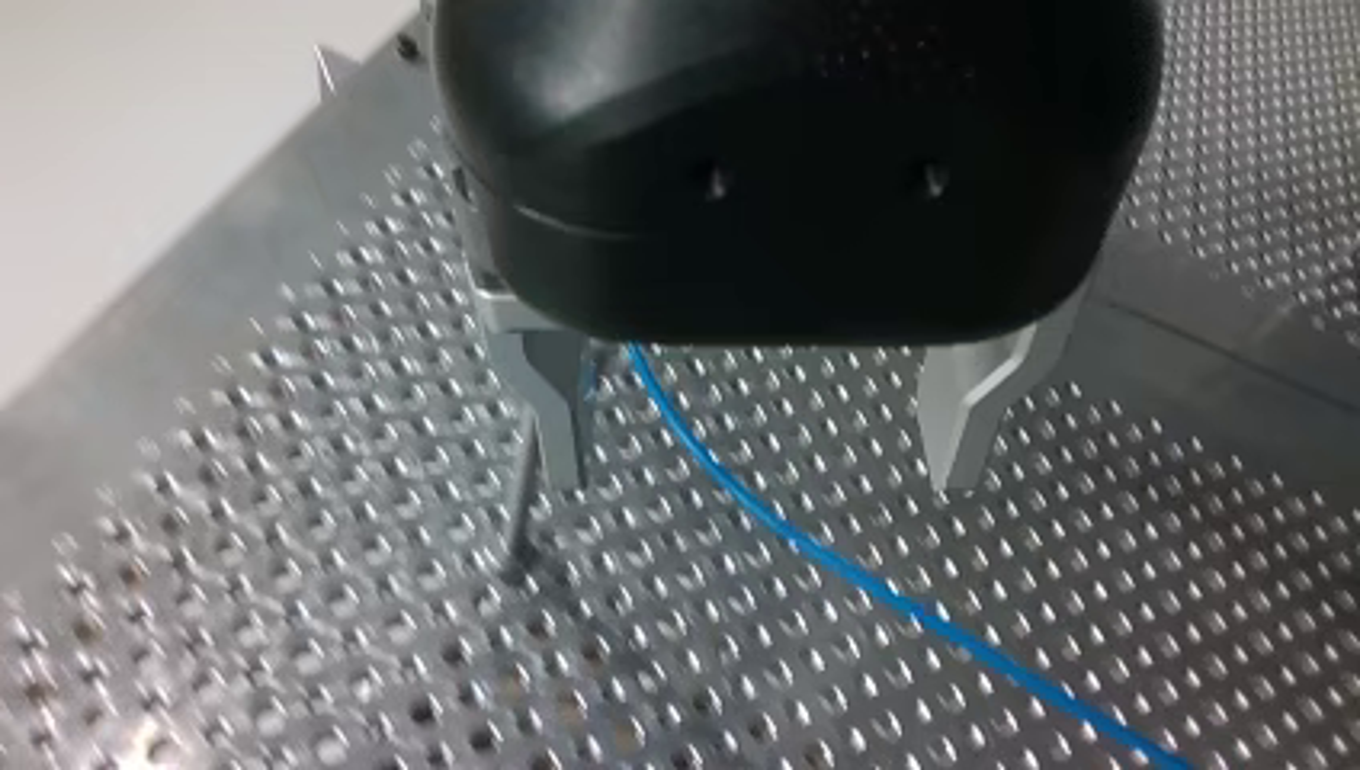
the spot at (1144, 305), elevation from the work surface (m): 0.000
